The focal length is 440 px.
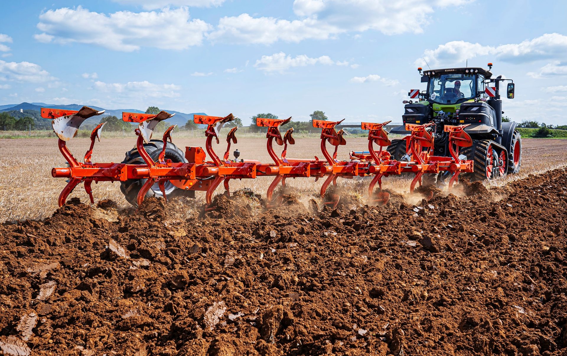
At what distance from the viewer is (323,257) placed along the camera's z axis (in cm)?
377

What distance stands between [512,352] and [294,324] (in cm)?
124

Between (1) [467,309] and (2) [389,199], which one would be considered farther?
(2) [389,199]

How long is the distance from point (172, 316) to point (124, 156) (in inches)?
554

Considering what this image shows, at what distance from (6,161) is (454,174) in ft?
39.8

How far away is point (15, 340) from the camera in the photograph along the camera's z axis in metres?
2.38

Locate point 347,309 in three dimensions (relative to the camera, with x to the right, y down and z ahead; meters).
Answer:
(0.41, 0.84, 2.82)

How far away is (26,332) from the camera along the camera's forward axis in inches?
96.8

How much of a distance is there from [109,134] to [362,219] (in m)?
34.4

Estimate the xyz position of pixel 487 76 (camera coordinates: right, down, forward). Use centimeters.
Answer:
(469, -234, 1013)

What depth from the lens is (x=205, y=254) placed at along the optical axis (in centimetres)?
364

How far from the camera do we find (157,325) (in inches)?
102

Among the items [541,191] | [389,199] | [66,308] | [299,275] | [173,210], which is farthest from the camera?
[541,191]

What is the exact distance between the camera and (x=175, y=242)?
386 cm

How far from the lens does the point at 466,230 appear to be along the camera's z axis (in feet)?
15.9

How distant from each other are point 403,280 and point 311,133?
41.6m

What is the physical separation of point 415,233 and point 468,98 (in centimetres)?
658

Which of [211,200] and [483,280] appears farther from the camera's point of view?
[211,200]

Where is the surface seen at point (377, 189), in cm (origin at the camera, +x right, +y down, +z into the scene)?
(149, 19, 696)

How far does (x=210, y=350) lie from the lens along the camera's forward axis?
2344mm

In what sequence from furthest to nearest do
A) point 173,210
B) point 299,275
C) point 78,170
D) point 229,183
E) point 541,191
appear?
point 229,183 > point 541,191 > point 173,210 > point 78,170 > point 299,275

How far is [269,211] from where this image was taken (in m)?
5.46
